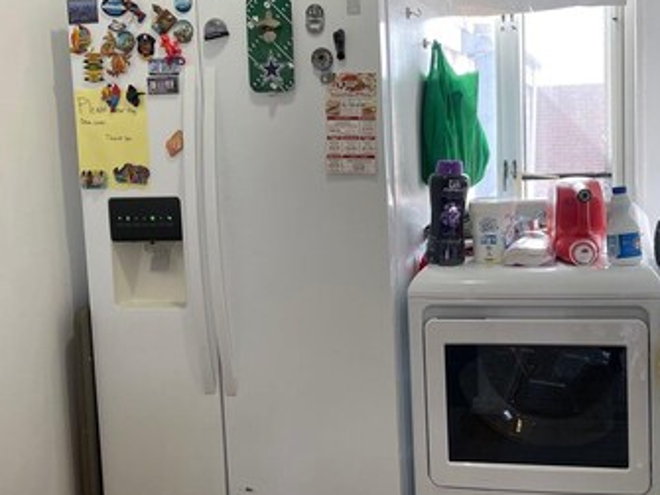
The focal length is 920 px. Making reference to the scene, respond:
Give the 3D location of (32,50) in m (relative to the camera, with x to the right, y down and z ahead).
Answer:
(-0.81, -0.54, 2.58)

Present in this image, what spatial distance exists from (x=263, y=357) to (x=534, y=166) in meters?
1.54

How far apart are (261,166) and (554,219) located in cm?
83

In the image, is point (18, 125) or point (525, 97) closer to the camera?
point (18, 125)

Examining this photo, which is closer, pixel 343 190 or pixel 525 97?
pixel 343 190

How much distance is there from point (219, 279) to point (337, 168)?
0.45 meters

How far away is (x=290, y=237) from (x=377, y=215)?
0.25 metres

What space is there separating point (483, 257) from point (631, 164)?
1.09m

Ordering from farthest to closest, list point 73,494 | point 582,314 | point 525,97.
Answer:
point 525,97 > point 73,494 > point 582,314

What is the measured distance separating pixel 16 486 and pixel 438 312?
121 cm

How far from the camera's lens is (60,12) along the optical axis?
2705 millimetres

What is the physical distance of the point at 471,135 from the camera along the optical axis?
9.82ft

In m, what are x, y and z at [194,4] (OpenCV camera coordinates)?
(-0.36, -0.65, 2.50)

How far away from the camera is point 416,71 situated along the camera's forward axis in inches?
108

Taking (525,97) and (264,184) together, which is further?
(525,97)

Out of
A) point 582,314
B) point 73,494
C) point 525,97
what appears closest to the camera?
point 582,314

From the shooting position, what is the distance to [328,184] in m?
2.47

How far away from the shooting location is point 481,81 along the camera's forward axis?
3584 millimetres

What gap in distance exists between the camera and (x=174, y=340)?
8.65 feet

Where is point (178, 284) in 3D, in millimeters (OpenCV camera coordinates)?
(-433, 107, 2671)

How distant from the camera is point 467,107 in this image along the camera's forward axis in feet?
9.59

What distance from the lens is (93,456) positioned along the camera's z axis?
2.75m

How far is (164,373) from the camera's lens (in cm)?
266
